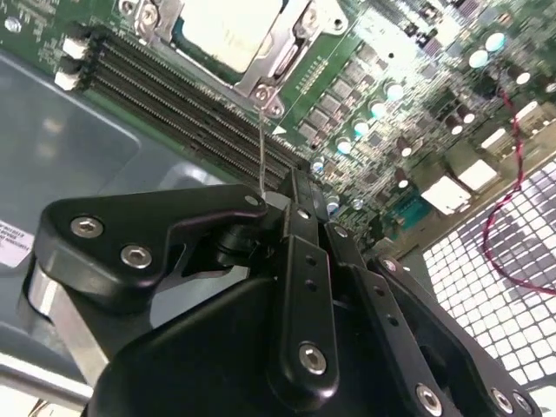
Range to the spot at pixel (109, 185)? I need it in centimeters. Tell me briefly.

18.3cm, roughly.

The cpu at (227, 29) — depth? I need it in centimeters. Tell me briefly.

Looks like 17.3cm.

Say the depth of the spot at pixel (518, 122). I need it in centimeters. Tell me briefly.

The camera is 17.8cm from the spot at pixel (518, 122).

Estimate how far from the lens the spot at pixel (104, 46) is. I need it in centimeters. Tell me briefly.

19.0cm, roughly.

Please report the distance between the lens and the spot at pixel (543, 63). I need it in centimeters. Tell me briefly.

I'd say 17.4cm.

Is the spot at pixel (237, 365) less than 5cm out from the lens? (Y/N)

N

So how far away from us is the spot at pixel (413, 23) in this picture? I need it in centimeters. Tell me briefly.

Depth: 16.6cm.

